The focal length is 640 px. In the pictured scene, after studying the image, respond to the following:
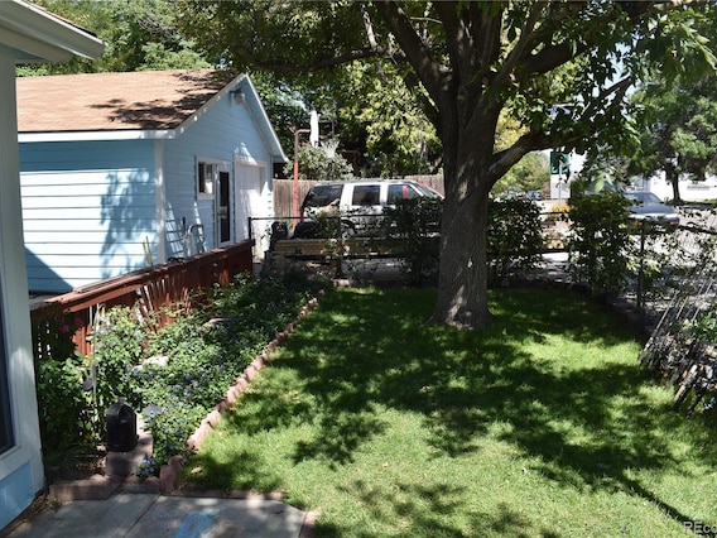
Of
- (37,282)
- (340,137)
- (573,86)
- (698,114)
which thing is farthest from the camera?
(698,114)

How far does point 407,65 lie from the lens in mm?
10161

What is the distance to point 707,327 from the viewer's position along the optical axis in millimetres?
4662

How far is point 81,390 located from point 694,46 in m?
5.15

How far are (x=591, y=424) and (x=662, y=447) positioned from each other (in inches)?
21.4

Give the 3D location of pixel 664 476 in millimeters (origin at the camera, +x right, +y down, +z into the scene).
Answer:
(1956, 1327, 4082)

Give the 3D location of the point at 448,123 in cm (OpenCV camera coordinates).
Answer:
(109, -176, 772)

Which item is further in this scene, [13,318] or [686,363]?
[686,363]

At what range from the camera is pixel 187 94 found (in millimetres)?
12193

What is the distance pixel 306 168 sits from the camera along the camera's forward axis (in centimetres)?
2682

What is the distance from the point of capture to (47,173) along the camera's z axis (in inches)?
419

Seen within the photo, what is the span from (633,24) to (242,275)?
5.90 meters

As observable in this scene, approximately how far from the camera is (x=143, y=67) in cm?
2456

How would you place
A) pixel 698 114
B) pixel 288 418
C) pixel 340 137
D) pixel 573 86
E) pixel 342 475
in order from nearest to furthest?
pixel 342 475 < pixel 288 418 < pixel 573 86 < pixel 340 137 < pixel 698 114

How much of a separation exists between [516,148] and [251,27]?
5.33 metres

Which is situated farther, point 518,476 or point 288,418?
point 288,418

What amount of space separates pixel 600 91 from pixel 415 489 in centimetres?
464

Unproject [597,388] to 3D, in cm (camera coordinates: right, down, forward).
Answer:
(213, 106, 570)

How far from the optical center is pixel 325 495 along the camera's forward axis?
3936 mm

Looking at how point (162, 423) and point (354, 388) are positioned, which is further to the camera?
point (354, 388)

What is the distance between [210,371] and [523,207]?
6710mm

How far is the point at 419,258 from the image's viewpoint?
11.0 m

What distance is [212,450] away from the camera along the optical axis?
450 cm
